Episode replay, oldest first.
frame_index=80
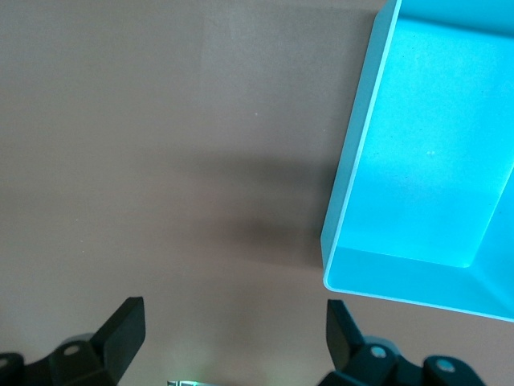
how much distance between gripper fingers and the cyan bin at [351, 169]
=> The gap is 0.207 metres.
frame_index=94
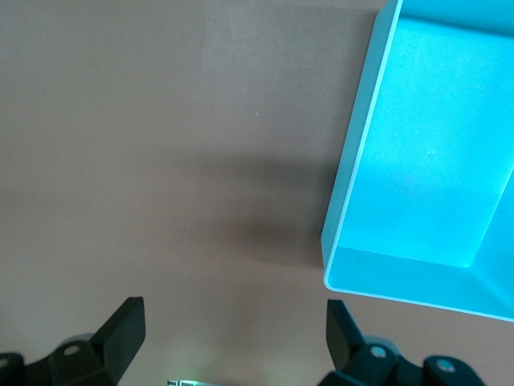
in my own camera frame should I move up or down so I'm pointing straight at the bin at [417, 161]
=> I'd say up.
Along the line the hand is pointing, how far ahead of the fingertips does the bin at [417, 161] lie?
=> 0.247 metres.
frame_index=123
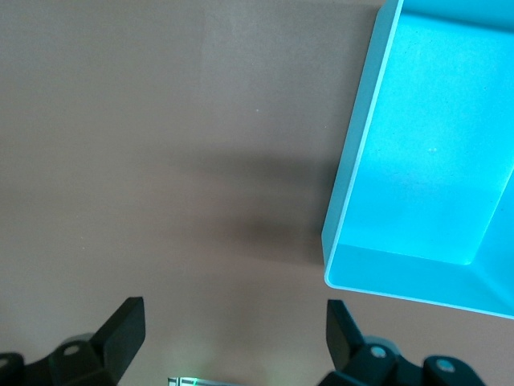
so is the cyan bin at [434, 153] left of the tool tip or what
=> no
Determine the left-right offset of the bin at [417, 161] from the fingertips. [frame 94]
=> It comes to 0.220 metres right.
